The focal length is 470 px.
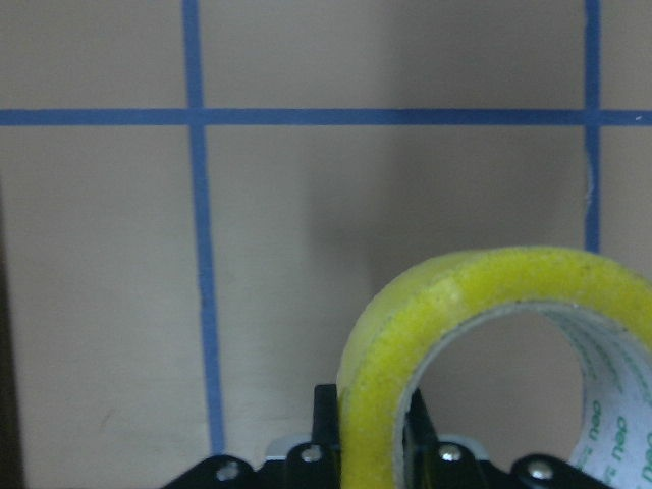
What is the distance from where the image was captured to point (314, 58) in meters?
0.282

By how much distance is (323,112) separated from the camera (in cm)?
28.4

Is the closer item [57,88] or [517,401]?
[57,88]

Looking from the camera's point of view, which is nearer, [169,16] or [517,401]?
[169,16]

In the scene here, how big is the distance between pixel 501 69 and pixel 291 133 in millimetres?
133

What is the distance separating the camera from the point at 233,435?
11.82 inches

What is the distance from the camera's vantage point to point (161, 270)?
11.39 inches

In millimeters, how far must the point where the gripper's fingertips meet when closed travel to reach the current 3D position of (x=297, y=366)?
142

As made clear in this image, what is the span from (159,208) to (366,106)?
5.49 inches

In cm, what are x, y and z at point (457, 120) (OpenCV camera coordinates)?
(7.9, -7.7, 28.8)

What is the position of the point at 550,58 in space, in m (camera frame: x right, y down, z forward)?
(0.135, -0.114, 0.287)

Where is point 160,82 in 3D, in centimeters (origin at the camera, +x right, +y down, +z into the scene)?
(-10.0, -9.8, 28.0)

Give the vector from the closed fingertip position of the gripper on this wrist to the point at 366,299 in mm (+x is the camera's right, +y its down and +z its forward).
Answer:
(11, -25, 135)

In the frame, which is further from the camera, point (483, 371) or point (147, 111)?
point (483, 371)

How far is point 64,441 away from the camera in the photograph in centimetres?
29.7

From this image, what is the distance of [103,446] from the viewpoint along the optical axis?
298 mm

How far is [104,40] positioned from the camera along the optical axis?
27.7 centimetres

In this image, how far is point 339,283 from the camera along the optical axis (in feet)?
0.965

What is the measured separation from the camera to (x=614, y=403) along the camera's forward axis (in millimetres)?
167

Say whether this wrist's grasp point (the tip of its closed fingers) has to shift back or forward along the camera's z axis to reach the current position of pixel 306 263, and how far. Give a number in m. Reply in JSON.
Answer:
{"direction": "forward", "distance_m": 0.132}

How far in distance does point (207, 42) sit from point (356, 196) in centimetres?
12.7

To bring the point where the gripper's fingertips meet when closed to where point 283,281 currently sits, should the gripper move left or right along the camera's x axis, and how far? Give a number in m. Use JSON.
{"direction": "left", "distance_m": 0.040}

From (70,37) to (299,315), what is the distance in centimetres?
21.3

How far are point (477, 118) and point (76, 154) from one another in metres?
0.242

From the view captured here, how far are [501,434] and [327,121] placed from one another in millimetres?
229
